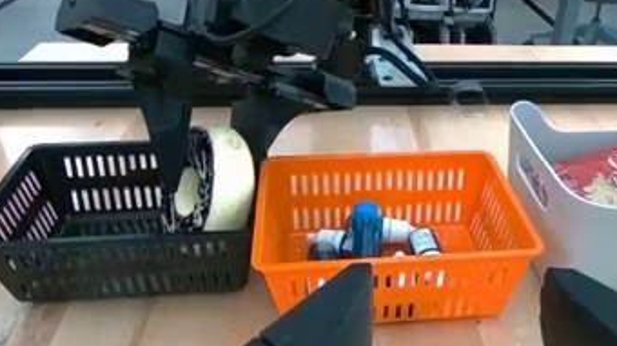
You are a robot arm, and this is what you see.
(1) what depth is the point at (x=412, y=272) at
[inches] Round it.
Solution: 12
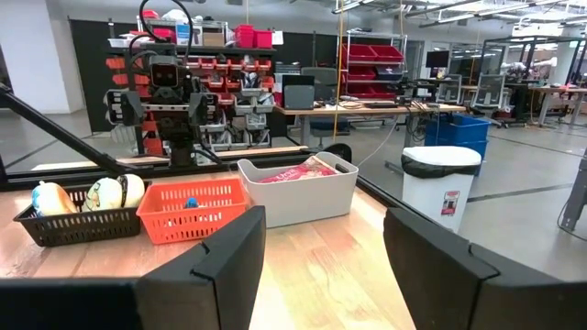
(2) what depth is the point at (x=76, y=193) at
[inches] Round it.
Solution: 19
